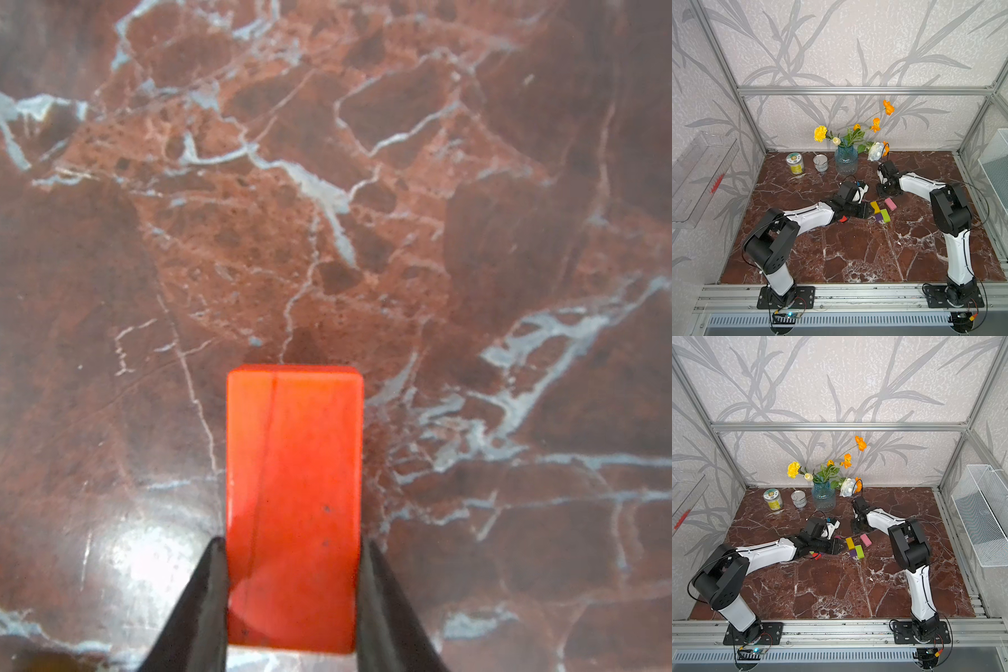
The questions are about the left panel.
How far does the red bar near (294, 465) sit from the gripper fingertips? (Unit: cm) 2.8
